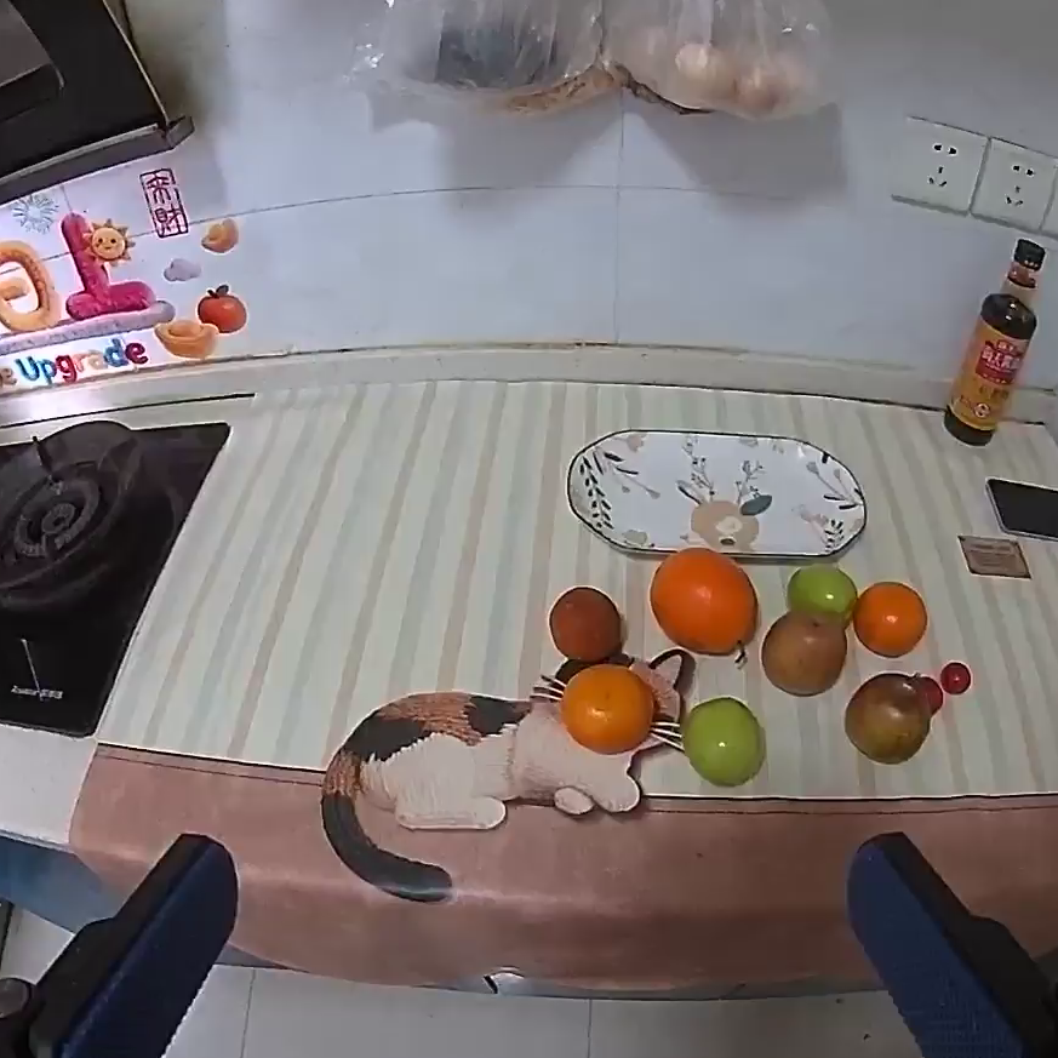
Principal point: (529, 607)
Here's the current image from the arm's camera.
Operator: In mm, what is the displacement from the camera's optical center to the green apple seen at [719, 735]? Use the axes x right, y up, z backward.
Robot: [121, -78, -488]
